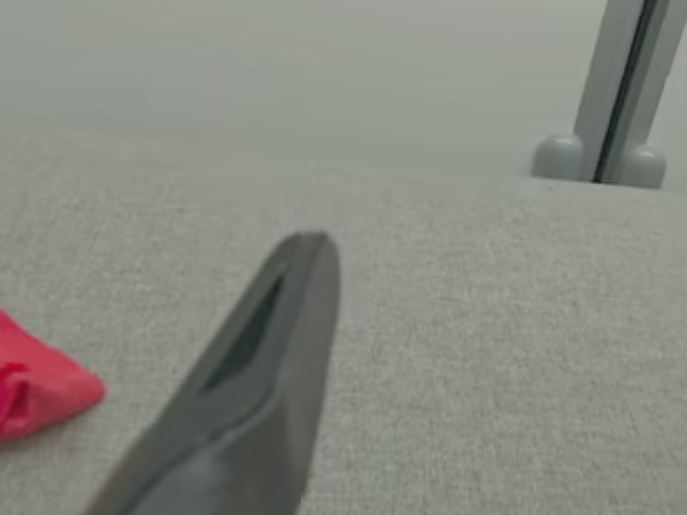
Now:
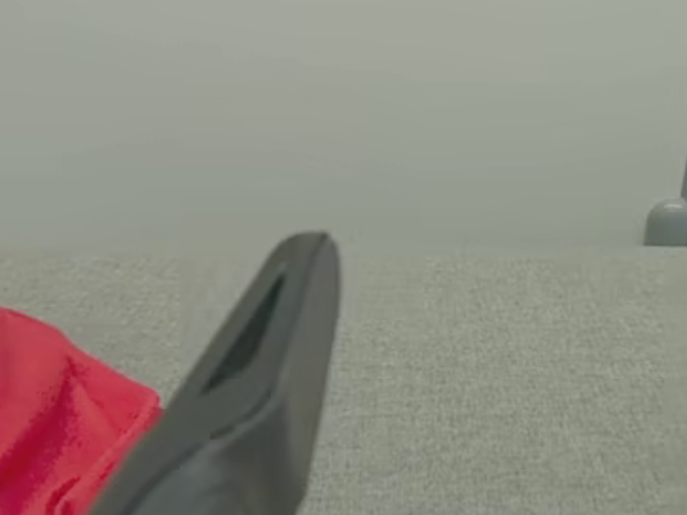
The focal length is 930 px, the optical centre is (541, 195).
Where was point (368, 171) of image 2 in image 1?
[250, 76]
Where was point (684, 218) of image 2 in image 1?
[574, 153]
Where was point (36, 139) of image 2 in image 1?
out of view
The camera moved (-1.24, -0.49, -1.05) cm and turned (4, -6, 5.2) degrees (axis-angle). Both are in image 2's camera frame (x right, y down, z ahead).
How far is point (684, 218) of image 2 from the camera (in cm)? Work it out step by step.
In image 1: (574, 153)
Lens distortion: small
Corrected for the turn = (574, 153) rotated by (-4, 6, -5.2) degrees = (671, 211)
Disparity in x = 671 − 684 = -13 px
Pixels from centre = 671 − 541 = 130 px
Depth = (focal length × move right − pixels from centre × move ahead) ÷ disparity = (930 × (-1.24) − 130 × (-1.05)) ÷ (-13) = (-1153.2 − (-136.5)) ÷ (-13) = -1016.7 ÷ (-13) = 78.2 cm
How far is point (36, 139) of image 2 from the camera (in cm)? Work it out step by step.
In image 1: out of view, so can't triangulate
Depth by eye ≈ 68.6 cm
